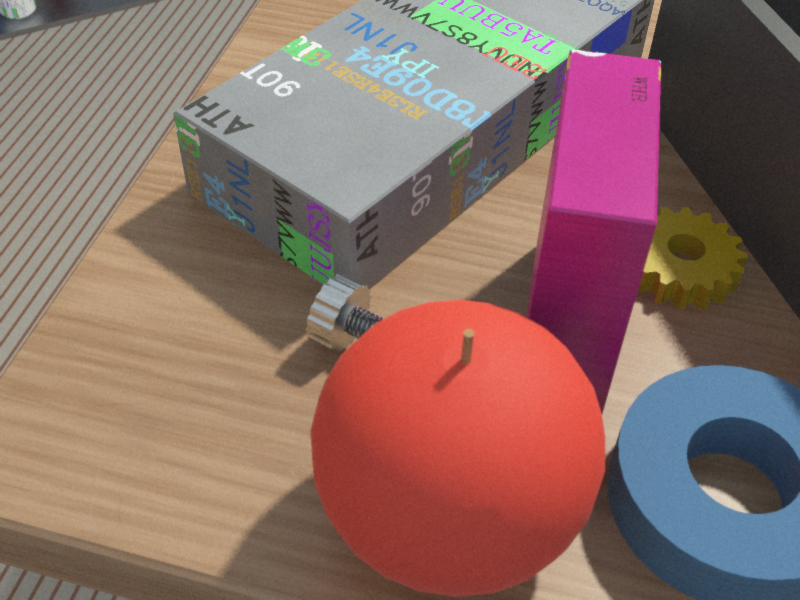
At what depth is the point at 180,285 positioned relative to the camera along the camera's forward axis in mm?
351

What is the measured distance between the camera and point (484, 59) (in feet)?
1.237

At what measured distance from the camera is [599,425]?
0.252 m

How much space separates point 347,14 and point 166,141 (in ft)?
0.287

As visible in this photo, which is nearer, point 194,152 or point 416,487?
point 416,487

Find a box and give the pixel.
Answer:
(598, 208)

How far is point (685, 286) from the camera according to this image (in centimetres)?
34.1

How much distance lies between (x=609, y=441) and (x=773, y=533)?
0.189ft

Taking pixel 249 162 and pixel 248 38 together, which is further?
pixel 248 38

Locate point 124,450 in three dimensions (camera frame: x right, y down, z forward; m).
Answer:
(-0.083, 0.045, 0.305)

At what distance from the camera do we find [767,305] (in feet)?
1.148

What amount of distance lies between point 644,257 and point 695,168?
14.5 cm

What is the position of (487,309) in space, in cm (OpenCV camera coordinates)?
(2.2, 0.2, 25.8)

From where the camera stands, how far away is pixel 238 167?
344 mm

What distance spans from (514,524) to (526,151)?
0.646ft

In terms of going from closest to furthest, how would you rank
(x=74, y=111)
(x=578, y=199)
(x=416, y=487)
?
(x=416, y=487) < (x=578, y=199) < (x=74, y=111)

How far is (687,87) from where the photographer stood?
38.7 centimetres

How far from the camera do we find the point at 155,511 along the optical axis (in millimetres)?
292
